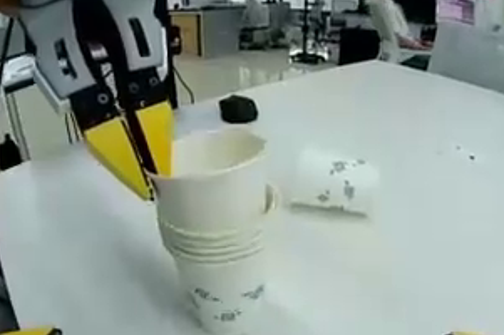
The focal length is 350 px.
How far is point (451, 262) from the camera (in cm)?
29.0
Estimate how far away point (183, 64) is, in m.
4.476
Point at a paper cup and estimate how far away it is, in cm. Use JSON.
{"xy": [332, 183], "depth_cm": 33.8}
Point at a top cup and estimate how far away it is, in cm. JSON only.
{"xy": [216, 188], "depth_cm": 16.9}
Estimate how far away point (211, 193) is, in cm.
17.0
